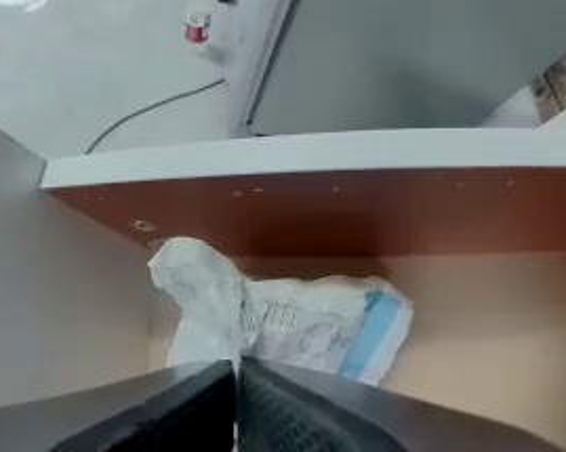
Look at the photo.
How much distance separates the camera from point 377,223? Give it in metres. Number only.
0.138
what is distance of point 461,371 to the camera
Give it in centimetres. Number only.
17.2
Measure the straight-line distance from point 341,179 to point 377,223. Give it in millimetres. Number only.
45
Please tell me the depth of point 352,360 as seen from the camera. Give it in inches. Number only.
5.5
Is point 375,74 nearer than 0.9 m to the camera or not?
Yes
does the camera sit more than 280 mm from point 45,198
No
